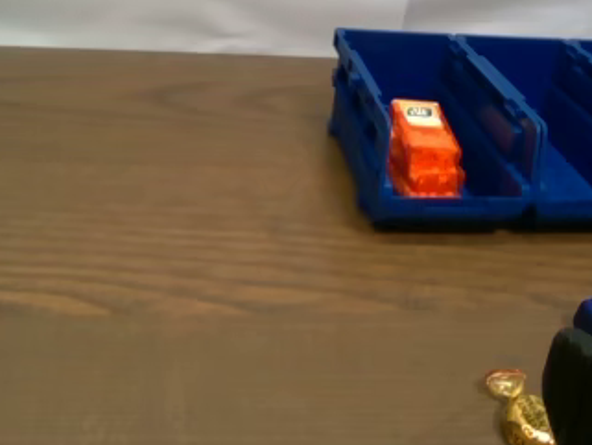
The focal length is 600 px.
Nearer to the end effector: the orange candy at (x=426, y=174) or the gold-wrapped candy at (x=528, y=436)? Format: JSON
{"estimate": "gold-wrapped candy"}

